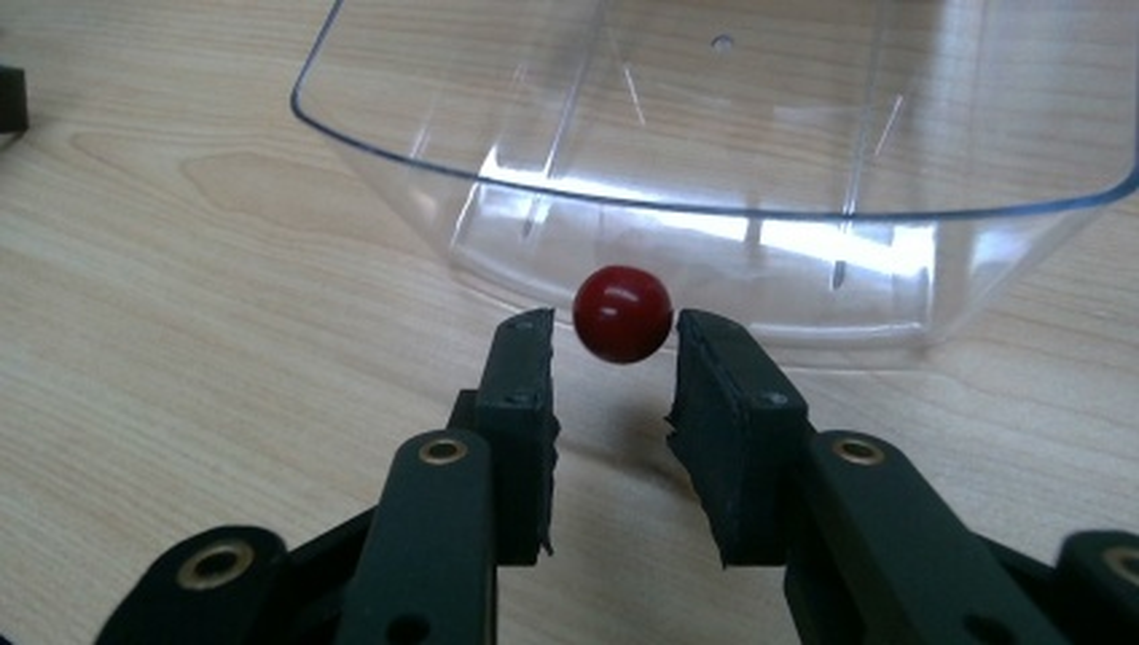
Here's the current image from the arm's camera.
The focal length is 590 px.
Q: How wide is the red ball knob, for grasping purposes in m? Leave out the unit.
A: 0.015
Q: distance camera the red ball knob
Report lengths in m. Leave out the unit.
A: 0.084
